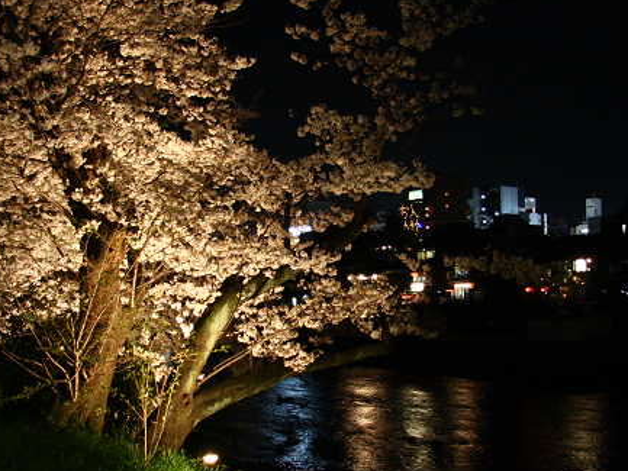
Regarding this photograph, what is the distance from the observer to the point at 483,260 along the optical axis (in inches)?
841

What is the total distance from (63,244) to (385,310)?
245 inches

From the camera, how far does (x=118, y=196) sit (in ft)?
32.4

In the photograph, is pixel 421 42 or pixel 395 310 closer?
pixel 421 42

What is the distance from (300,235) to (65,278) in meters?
4.48

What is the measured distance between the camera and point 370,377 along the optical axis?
38809 millimetres

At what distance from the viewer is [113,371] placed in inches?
391

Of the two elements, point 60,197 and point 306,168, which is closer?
point 60,197

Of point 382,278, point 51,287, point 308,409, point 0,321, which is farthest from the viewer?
point 308,409

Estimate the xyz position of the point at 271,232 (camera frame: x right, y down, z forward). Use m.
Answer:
(-0.73, -0.04, 11.37)

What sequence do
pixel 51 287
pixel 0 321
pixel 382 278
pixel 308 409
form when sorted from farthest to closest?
pixel 308 409, pixel 382 278, pixel 0 321, pixel 51 287

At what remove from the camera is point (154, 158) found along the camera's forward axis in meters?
10.2

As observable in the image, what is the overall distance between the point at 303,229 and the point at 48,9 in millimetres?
5794

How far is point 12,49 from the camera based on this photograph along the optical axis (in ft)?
29.2

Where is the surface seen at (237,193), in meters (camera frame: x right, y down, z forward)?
(-1.37, -0.74, 11.79)

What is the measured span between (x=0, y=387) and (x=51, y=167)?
568 centimetres

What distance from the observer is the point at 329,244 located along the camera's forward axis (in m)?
11.5

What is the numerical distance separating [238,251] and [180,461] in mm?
3464

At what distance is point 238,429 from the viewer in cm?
2413

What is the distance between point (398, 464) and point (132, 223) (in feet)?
42.2

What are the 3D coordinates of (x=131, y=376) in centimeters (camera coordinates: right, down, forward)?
(-277, 213, 982)

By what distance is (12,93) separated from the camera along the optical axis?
32.8 feet

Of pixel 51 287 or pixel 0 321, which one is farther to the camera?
pixel 0 321
